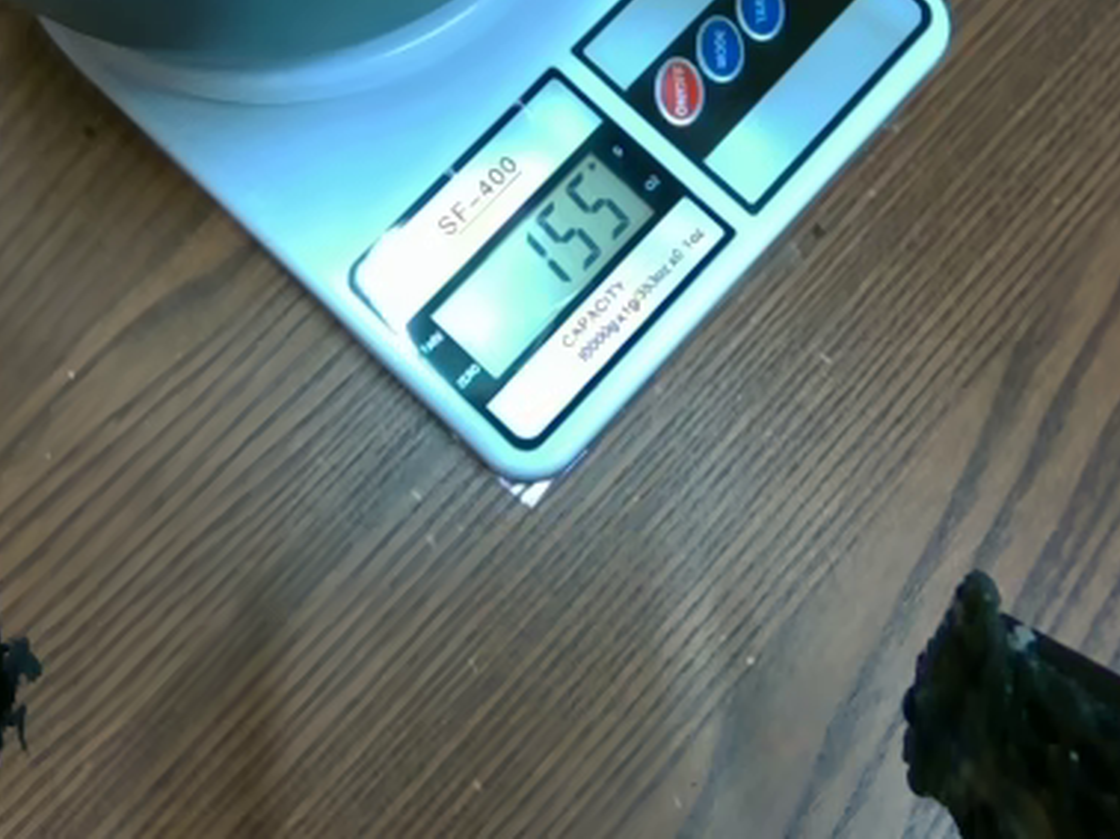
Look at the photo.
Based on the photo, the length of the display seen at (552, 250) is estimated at 51 mm.
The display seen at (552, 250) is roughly 21 mm across.
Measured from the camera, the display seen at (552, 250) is 212 mm away.
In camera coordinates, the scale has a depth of 214 mm.
